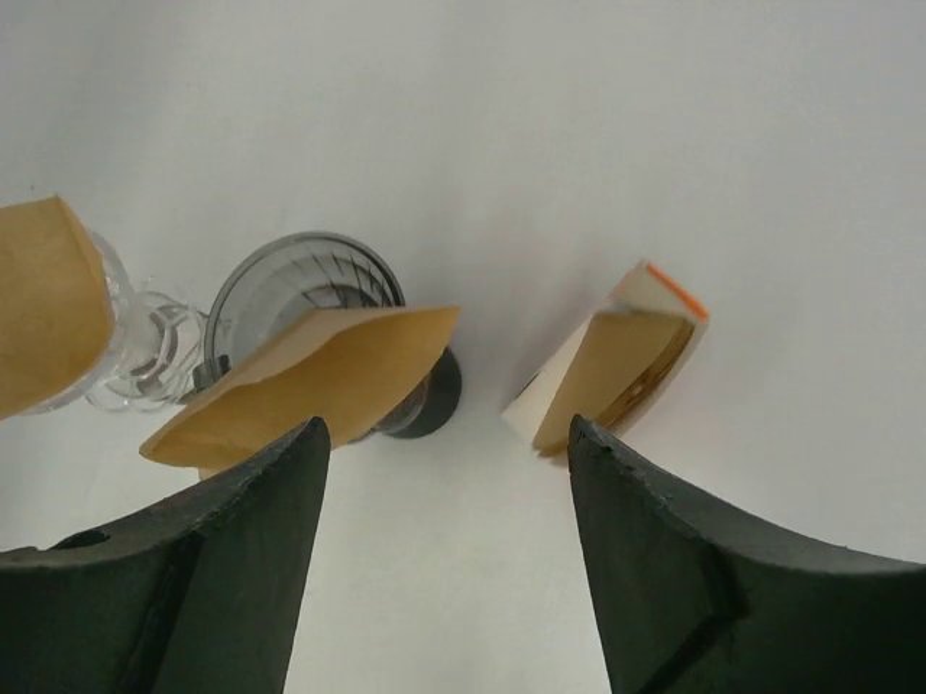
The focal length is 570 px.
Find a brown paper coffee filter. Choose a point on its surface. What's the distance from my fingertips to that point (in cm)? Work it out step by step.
Where the fingertips would meet: pixel (448, 428), depth ≈ 14.9 cm
Brown paper coffee filter: pixel (55, 317), depth ≈ 26.6 cm
Forward = object depth − fingertip depth = 26.6 − 14.9 = 11.7 cm
Right of the fingertips ≈ -18.9 cm
Down from the fingertips ≈ -3.6 cm
Total distance = √(forward² + right² + down²) = √(11.7² + (-18.9)² + (-3.6)²) = 22.5 cm
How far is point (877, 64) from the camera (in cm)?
45.6
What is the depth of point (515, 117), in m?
0.503
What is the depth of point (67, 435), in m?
0.521
